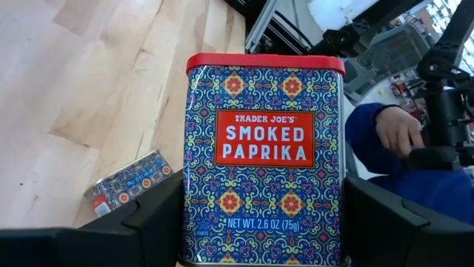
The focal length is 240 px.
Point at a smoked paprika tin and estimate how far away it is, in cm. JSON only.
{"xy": [264, 173], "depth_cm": 8.4}
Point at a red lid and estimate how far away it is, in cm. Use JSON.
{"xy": [204, 58], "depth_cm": 9.1}
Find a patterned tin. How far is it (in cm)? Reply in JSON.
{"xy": [117, 188], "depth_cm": 18.7}
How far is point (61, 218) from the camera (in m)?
0.192
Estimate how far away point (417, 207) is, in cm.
6.9
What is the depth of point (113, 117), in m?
0.255
